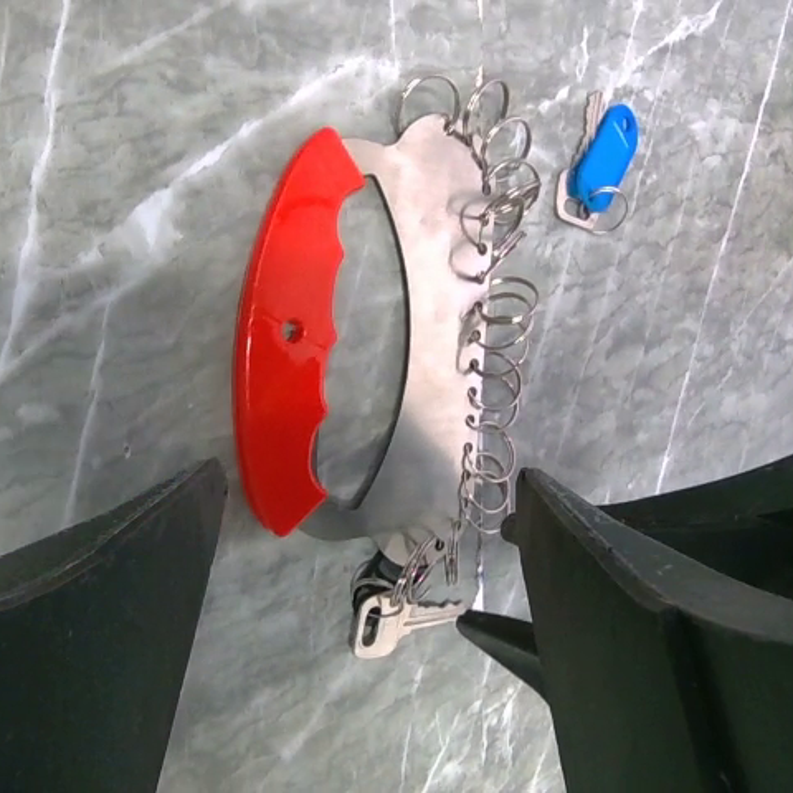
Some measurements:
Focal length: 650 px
### If the red curved clip at x=286, y=331 were exchanged with the tiny blue-headed key at x=602, y=169, would the red curved clip at x=286, y=331 have to travel rightward in the camera's view?
(A) yes
(B) no
A

### Compared with the tiny blue-headed key at x=602, y=169, which side edge of the frame is the red curved clip at x=286, y=331 farther from, left or right?
(A) right
(B) left
A

